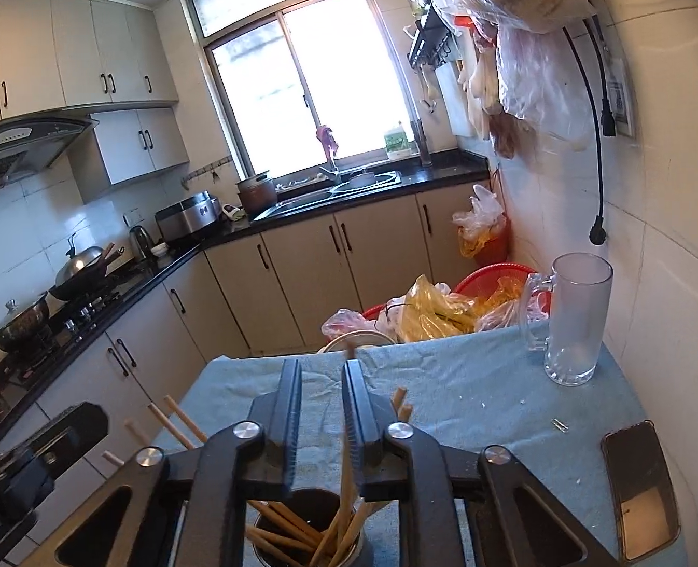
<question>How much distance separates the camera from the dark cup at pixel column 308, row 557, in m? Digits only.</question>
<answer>0.183</answer>
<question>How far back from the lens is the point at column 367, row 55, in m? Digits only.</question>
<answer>1.532</answer>
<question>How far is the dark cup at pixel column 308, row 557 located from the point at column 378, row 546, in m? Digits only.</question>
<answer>0.083</answer>
